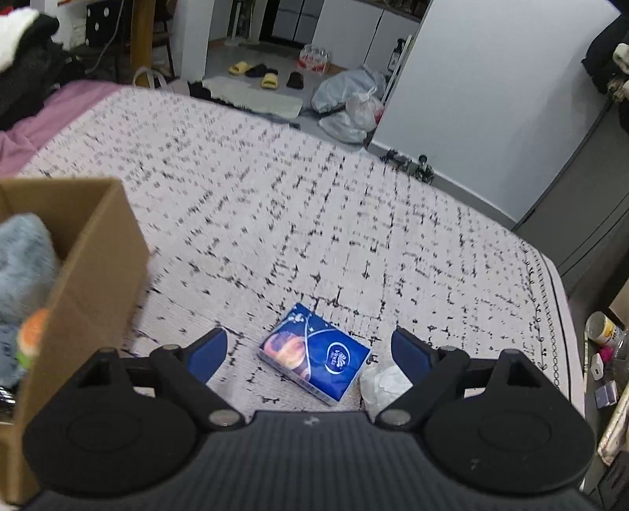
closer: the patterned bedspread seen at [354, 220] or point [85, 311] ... point [85, 311]
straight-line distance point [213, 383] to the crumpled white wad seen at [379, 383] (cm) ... 12.6
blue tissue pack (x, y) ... [315, 356]
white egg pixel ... not in view
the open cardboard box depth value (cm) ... 13.4
